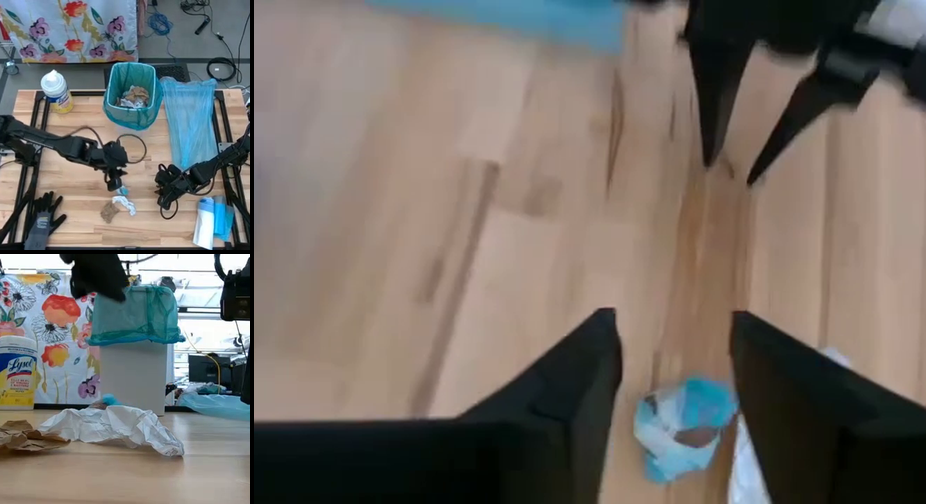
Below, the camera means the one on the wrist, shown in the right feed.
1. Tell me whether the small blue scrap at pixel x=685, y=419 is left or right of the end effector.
Right.
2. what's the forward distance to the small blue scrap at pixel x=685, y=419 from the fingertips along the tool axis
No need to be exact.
9 cm.
